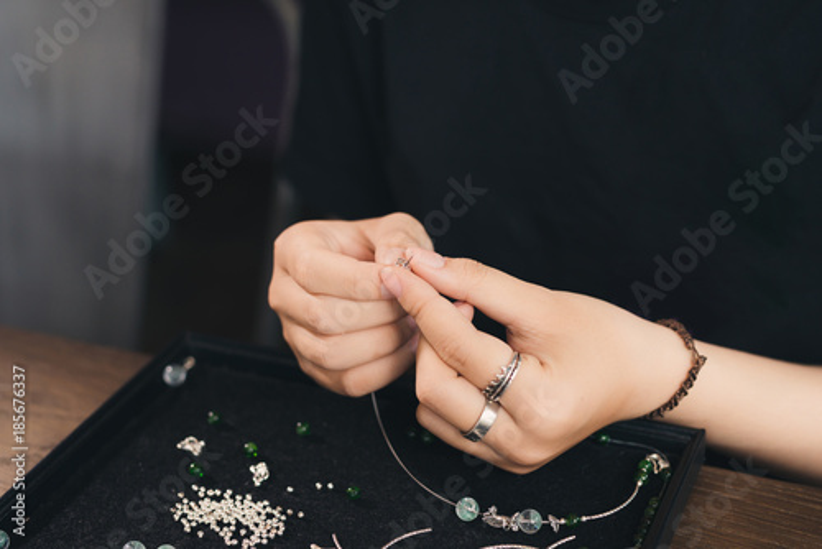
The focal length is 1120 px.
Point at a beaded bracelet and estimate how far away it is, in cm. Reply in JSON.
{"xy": [689, 372], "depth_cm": 60.6}
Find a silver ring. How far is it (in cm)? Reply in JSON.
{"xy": [502, 380], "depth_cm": 54.8}
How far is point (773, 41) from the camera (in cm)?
68.6
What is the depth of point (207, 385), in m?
0.643
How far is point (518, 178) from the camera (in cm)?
79.4
